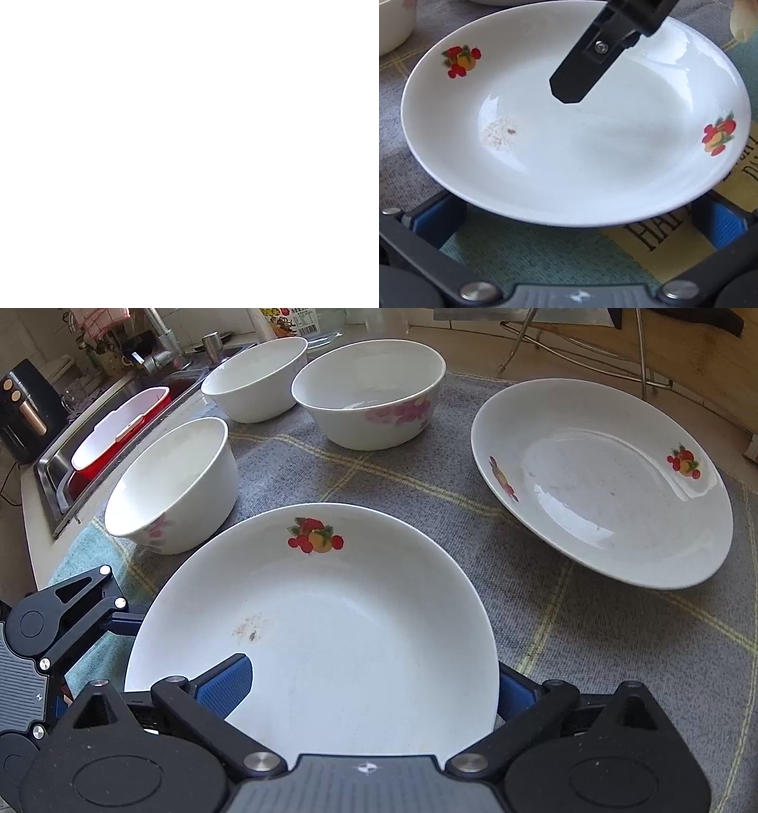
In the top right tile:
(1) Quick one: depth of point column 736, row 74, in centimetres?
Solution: 16 centimeters
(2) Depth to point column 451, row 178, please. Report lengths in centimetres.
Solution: 14 centimeters
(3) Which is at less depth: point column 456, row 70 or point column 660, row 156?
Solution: point column 660, row 156
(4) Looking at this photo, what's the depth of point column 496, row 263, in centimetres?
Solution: 14 centimeters
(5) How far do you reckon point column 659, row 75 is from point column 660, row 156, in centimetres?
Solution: 7 centimeters
